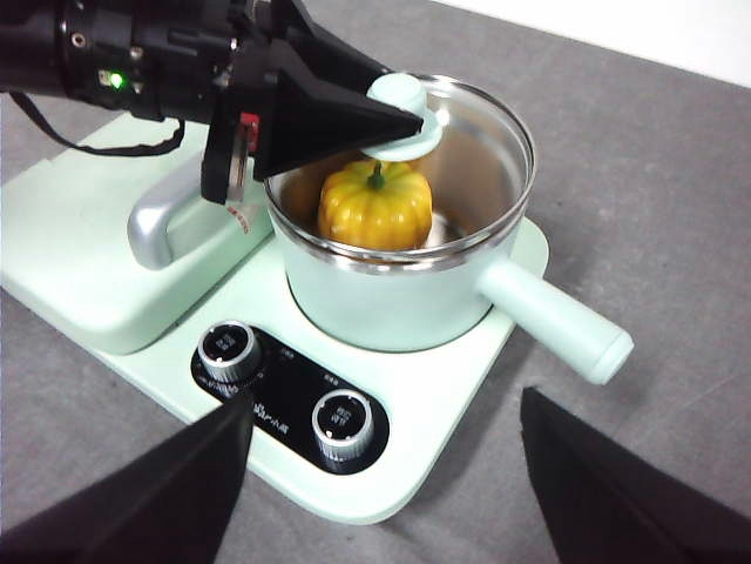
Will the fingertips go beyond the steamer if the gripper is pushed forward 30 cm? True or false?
true
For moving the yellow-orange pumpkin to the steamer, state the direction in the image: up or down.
down
